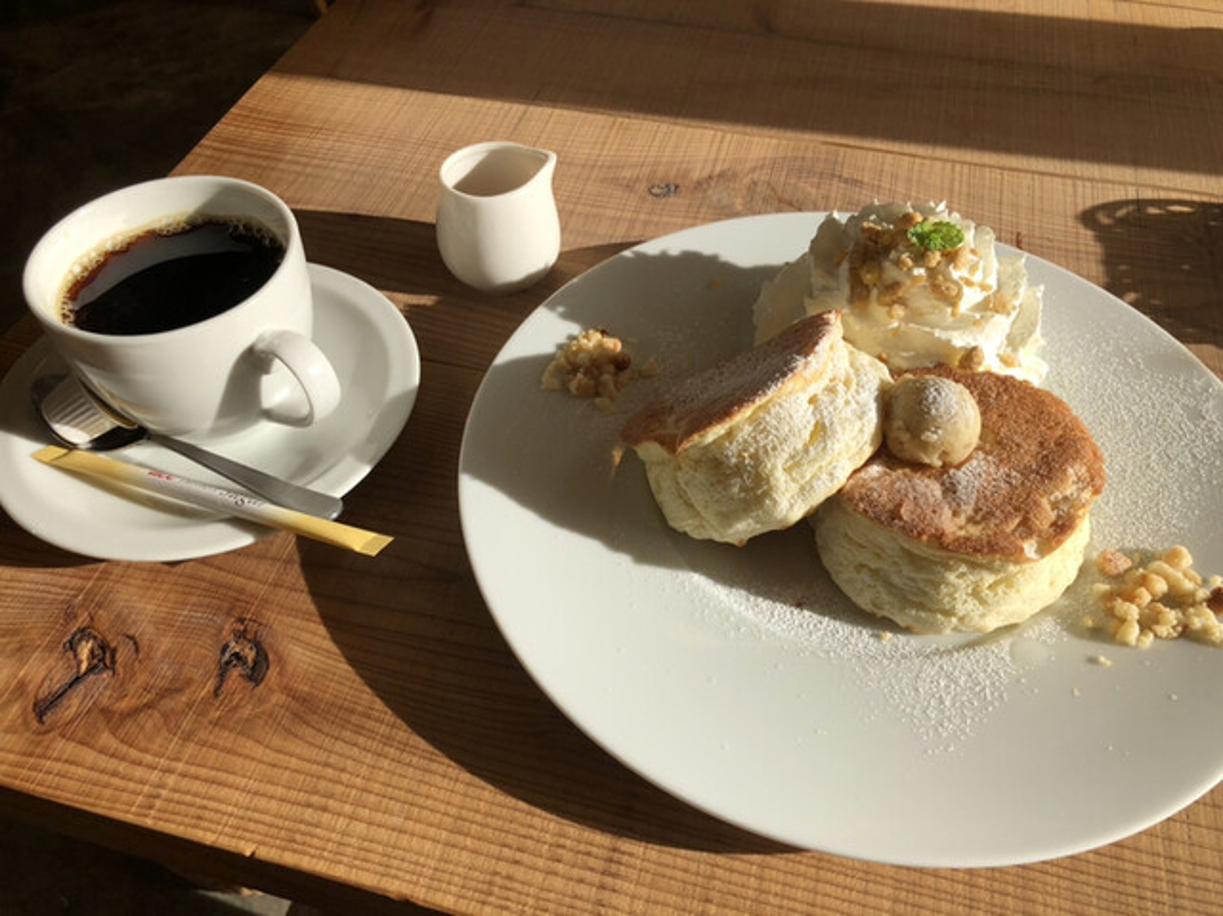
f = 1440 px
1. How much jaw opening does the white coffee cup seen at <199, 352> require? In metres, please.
0.088m
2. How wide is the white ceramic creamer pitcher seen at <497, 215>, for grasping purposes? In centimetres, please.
4.6cm
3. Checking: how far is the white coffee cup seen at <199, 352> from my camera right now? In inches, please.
18.6in
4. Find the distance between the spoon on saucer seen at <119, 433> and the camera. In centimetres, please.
50.8cm
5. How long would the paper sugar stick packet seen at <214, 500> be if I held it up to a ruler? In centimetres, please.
11.8cm
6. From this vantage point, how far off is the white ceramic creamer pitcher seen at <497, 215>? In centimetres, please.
54.4cm
